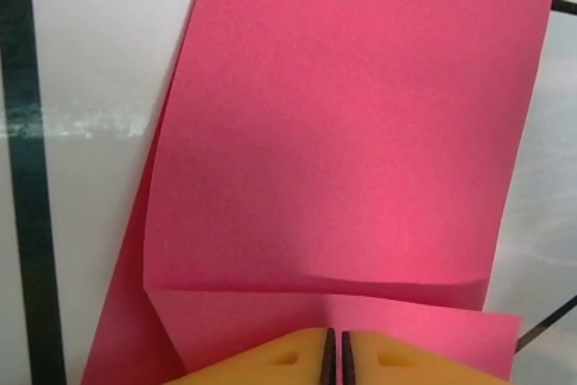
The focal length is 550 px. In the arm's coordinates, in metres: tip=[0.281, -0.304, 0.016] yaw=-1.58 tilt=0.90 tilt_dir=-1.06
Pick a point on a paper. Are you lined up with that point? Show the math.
Paper: pixel (361, 95)
Spot straight below the gripper: (306, 342)
Error right in the image ≈ 0.014 m
Error up in the image ≈ 0.045 m
Image right, in the arm's axes = (cos(yaw), sin(yaw)) = (cos(-1.58), sin(-1.58)) = (-0.009, -1.000)
Image up, in the arm's axes = (-sin(yaw), cos(yaw)) = (1.000, -0.009)
Move = error right · image right + error up · image up = 0.014 · (-0.009, -1.000) + 0.045 · (1.000, -0.009) = (0.045, -0.014) m
Goal = tip + move = (0.281, -0.304) + (0.045, -0.014) = (0.326, -0.318) m
Length of the move = √(0.045² + (-0.014)²) = 0.047 m
Lined up (within 0.02 m)? 0.047 ≥ 0.02, so no
